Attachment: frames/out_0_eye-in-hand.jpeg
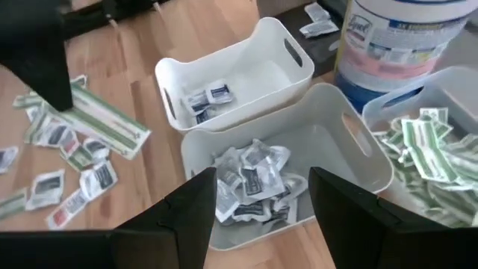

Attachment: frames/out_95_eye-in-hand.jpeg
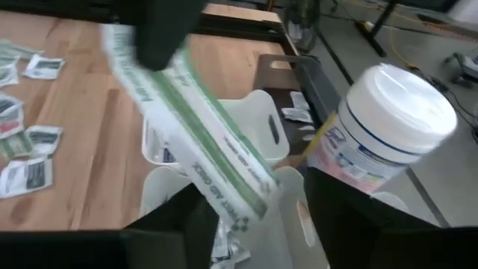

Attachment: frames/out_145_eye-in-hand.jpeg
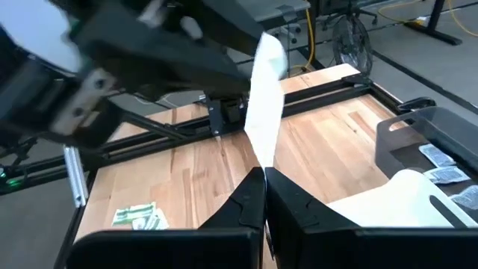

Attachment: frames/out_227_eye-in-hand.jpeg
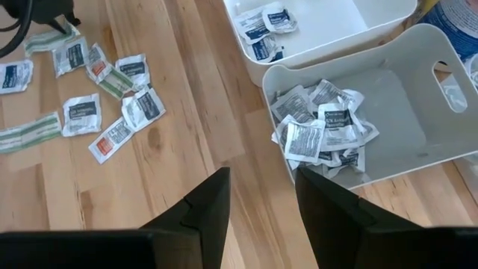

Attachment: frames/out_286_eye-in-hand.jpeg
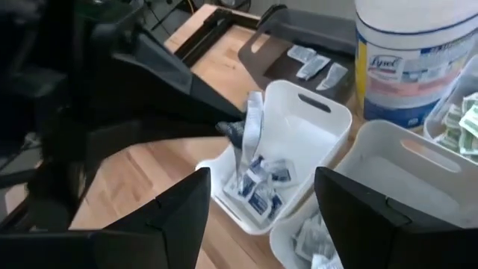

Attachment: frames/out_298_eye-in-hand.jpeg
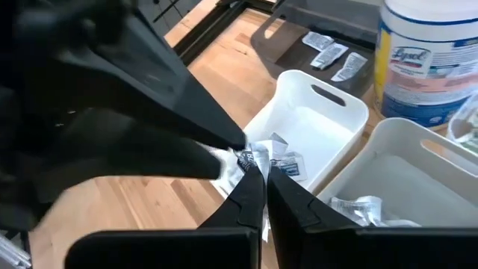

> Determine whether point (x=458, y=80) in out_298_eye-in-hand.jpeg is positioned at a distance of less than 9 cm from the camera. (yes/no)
no
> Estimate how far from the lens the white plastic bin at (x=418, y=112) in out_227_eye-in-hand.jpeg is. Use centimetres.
The white plastic bin at (x=418, y=112) in out_227_eye-in-hand.jpeg appears at a camera distance of 29.6 cm.
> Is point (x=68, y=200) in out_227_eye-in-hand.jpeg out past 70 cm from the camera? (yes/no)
no
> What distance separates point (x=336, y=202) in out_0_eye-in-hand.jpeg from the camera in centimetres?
The distance between the lens and point (x=336, y=202) in out_0_eye-in-hand.jpeg is 8.0 cm.
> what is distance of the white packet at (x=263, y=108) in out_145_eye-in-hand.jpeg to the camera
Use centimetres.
The white packet at (x=263, y=108) in out_145_eye-in-hand.jpeg lies at roughly 12.6 cm from the camera.
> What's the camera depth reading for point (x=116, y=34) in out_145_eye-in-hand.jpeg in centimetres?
Along the camera's viewing axis, point (x=116, y=34) in out_145_eye-in-hand.jpeg is 11.0 cm out.
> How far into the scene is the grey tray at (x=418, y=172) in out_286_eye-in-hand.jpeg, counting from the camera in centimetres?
From where the picture was taken, the grey tray at (x=418, y=172) in out_286_eye-in-hand.jpeg is about 29.1 cm away.
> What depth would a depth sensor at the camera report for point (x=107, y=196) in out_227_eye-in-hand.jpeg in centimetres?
Along the camera's viewing axis, point (x=107, y=196) in out_227_eye-in-hand.jpeg is 30.6 cm out.
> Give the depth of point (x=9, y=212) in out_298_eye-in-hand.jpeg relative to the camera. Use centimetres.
Point (x=9, y=212) in out_298_eye-in-hand.jpeg appears at a camera distance of 11.5 cm.
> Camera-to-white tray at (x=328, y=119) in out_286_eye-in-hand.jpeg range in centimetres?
The camera sees the white tray at (x=328, y=119) in out_286_eye-in-hand.jpeg at a depth of 35.0 cm.
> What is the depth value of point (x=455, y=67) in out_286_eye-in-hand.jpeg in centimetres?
Point (x=455, y=67) in out_286_eye-in-hand.jpeg has a depth from the camera of 23.6 cm.
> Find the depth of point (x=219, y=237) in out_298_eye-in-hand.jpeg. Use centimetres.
The depth of point (x=219, y=237) in out_298_eye-in-hand.jpeg is 3.5 cm.
